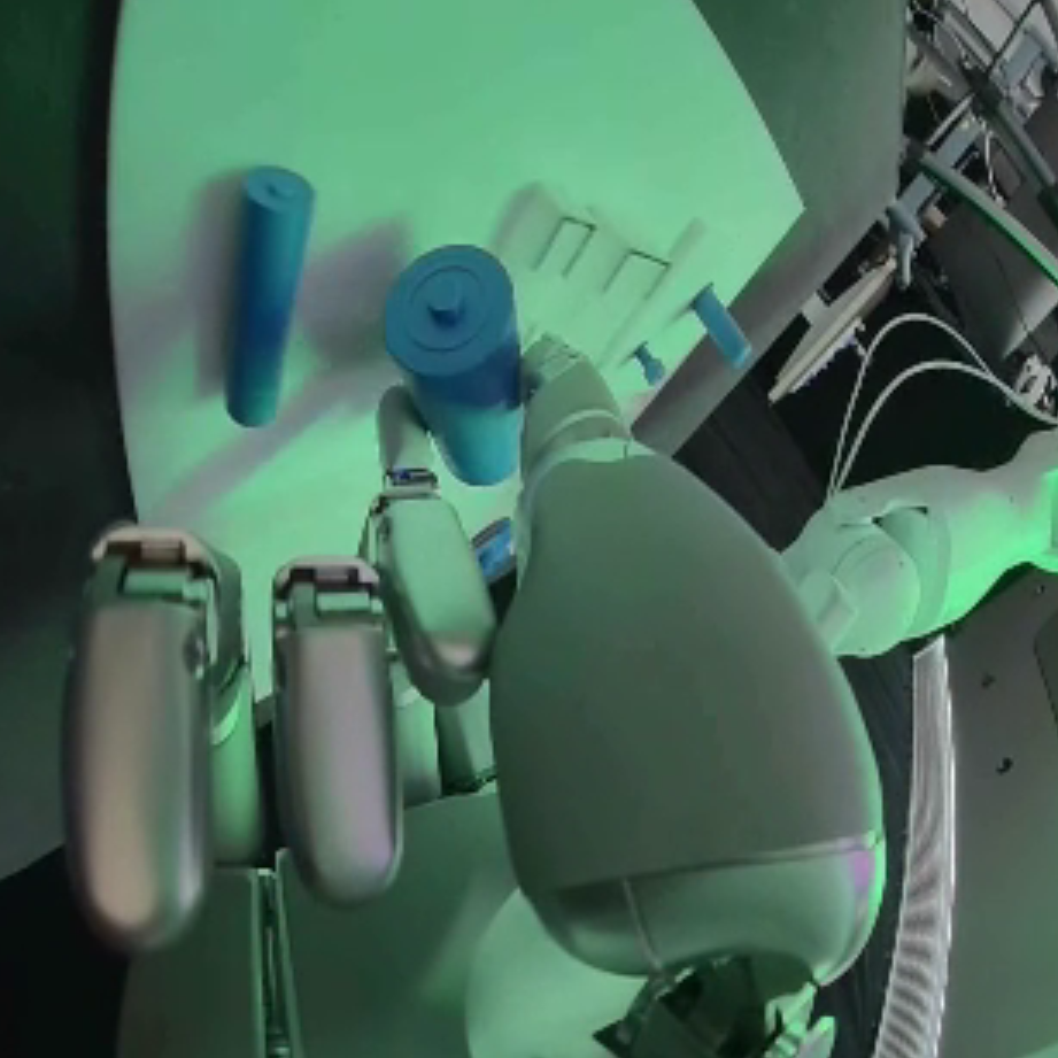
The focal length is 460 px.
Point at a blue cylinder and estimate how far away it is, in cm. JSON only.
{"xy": [273, 225], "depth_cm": 7.1}
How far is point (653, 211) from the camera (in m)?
0.17
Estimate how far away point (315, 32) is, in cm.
6.2
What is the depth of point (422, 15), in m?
0.07
